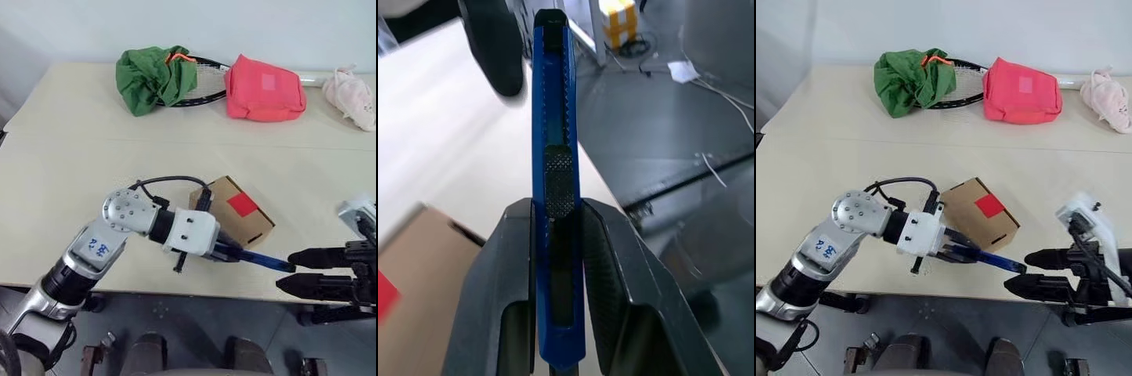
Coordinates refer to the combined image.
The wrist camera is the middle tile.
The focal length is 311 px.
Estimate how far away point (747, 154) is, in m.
0.891
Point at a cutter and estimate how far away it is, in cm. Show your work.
Pixel: (554, 150)
Edges: (532, 190), (580, 189)
Span in pixels = √((580 - 532)² + (190 - 189)²) = 48 px
Physical span ≈ 1.5 cm
Depth = focal length · physical span / span in pixels = 311 · 1.5 / 48 = 9.7 cm
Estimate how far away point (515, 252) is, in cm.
6.8
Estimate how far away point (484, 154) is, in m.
0.311
